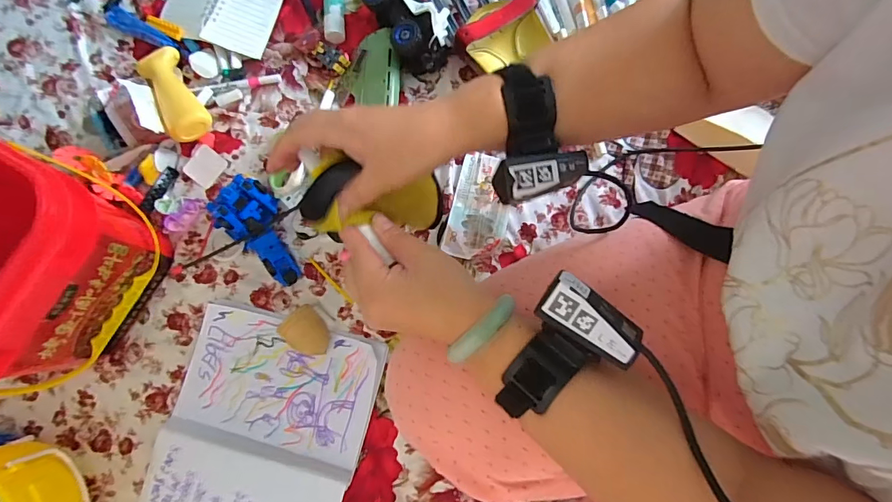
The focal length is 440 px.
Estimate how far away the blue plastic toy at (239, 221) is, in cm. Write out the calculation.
Edge pixels: (215, 196), (301, 273)
True size ≈ 13.2 cm
Size in the image = √((301 − 215)² + (273 − 196)²) = 115 px
Distance from the camera = focal length × true size / size in the image = 440 × 13.2 / 115 = 50.5 cm
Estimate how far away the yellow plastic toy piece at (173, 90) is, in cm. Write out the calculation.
Edge pixels: (151, 52), (197, 140)
True size ≈ 12.0 cm
Size in the image = √((197 − 151)² + (140 − 52)²) = 99 px
Distance from the camera = focal length × true size / size in the image = 440 × 12.0 / 99 = 53.3 cm
